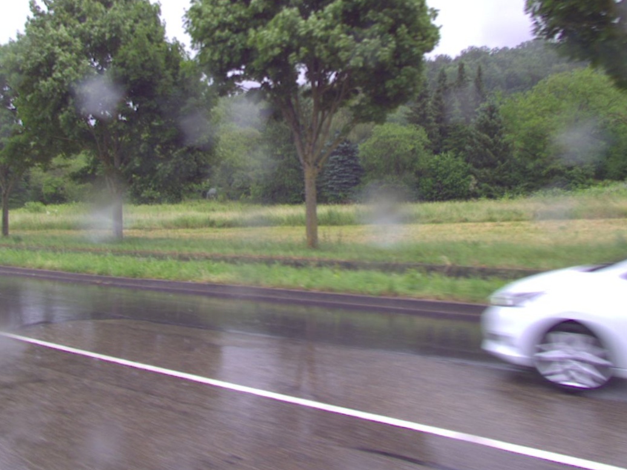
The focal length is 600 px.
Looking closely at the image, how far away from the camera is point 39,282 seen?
52.6 ft

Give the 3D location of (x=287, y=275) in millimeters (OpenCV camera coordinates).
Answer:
(-569, 834, 12898)

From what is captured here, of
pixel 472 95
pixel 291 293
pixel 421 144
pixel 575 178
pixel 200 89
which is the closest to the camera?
pixel 291 293

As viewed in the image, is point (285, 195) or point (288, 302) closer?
point (288, 302)

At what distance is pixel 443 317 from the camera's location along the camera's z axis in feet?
33.0

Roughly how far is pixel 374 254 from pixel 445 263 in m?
3.27

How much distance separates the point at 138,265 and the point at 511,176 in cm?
5608

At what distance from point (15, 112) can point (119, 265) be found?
64.7ft

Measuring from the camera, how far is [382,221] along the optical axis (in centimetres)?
3595

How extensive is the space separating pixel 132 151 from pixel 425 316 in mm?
16223

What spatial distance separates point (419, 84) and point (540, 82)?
55.9 metres

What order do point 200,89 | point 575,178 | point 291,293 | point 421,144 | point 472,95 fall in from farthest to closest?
point 472,95
point 421,144
point 575,178
point 200,89
point 291,293

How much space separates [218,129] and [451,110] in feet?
184

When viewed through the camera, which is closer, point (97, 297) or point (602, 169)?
point (97, 297)

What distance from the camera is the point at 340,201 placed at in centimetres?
7239

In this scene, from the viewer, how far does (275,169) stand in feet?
241

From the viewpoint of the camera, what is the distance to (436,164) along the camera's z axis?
220 feet

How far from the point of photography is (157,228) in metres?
38.5

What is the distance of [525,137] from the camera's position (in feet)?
214

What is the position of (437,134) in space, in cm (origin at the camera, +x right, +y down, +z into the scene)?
(1425, -1129, 7117)

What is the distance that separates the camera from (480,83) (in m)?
74.0

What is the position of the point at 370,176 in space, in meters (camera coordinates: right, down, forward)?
(6.42, -6.47, 69.36)
